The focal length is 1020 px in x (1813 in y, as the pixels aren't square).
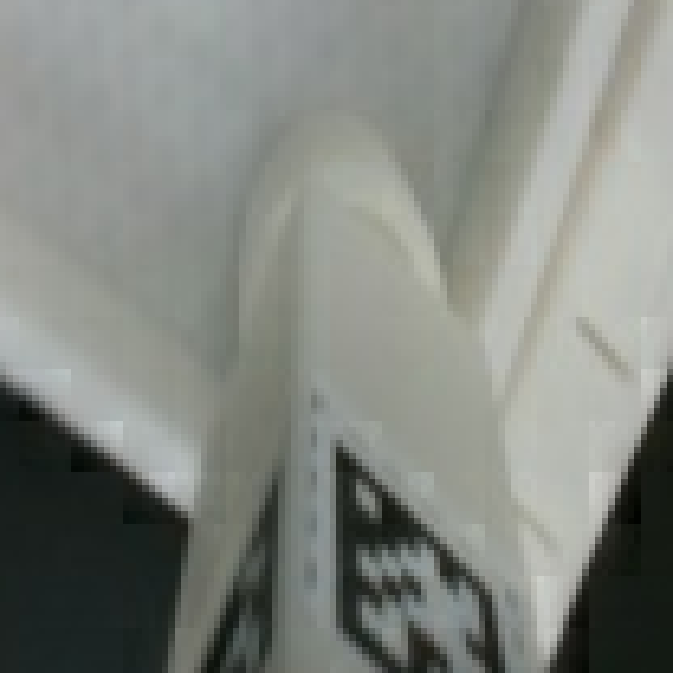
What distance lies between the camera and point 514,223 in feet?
0.533

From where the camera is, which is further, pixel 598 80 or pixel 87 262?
pixel 87 262

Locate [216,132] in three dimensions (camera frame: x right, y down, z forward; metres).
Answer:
(-0.021, -0.020, 0.177)

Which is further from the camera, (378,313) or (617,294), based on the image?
(617,294)

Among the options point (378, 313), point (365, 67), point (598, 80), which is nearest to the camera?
point (378, 313)

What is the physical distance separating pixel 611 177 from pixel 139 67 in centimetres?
7.9

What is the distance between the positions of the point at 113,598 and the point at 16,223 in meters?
0.045

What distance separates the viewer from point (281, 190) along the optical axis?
0.172 metres

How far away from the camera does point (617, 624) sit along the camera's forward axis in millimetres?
204

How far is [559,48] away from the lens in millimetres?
160

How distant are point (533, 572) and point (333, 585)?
0.098 meters

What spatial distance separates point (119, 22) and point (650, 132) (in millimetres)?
88

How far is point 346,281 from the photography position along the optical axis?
0.114m

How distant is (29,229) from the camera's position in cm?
17.7

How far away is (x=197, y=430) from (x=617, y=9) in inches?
3.01

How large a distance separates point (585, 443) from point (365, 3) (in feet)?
0.184

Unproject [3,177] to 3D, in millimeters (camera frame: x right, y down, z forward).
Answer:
(-57, -15, 175)

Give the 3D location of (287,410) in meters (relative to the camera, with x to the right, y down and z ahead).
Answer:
(-0.005, 0.004, 0.096)

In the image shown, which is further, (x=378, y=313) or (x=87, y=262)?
(x=87, y=262)

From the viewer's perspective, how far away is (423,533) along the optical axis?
0.289ft

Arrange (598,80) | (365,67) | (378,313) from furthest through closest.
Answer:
(365,67) → (598,80) → (378,313)

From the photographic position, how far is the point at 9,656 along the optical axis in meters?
0.194

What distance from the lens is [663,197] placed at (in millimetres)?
161
